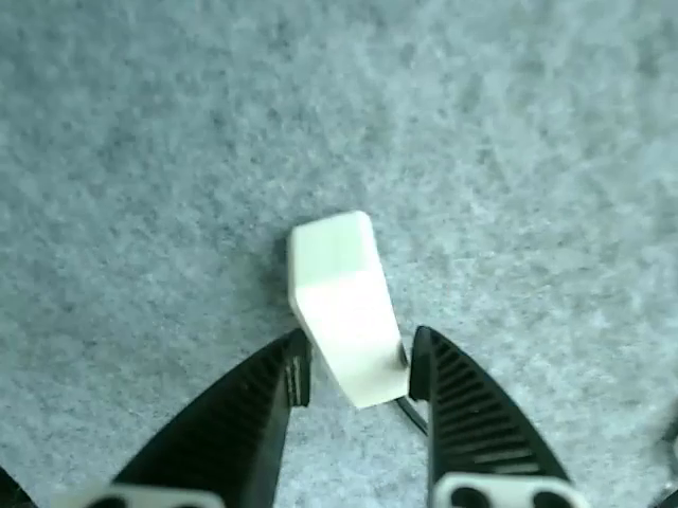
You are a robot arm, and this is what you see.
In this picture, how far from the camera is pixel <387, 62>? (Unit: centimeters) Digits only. 10.7
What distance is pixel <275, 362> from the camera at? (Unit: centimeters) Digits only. 11.0
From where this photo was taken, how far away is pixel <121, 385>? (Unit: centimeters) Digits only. 17.2
